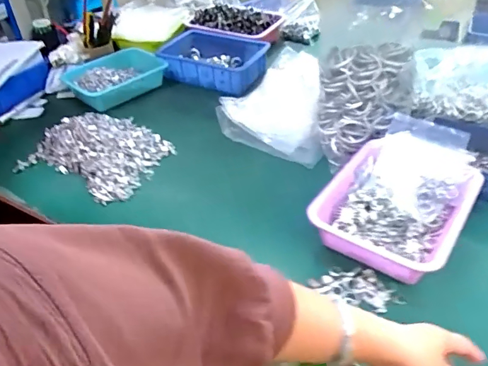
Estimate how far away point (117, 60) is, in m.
1.183
